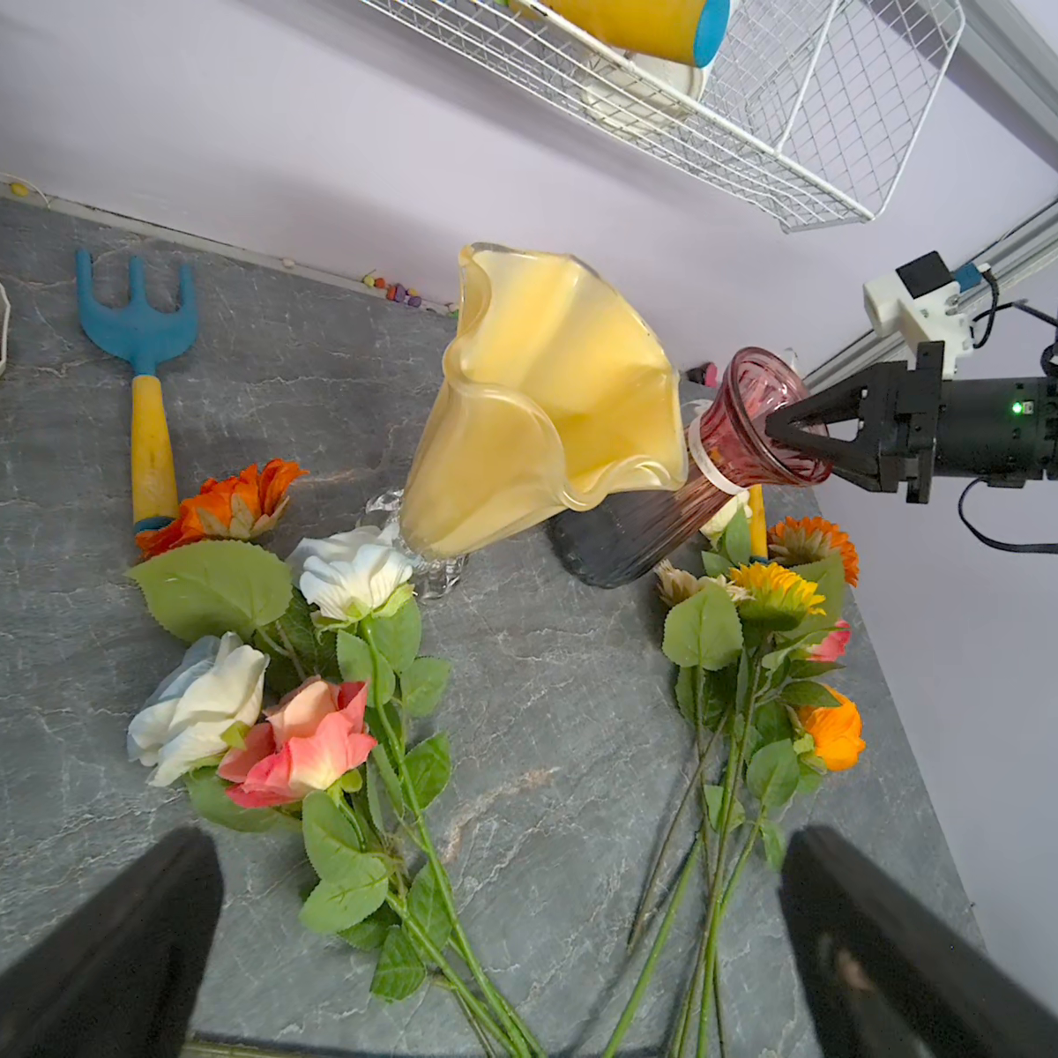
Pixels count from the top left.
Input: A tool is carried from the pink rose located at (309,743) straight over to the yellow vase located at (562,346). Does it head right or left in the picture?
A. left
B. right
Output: B
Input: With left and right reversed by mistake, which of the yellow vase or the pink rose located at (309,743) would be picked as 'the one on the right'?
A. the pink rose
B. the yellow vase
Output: A
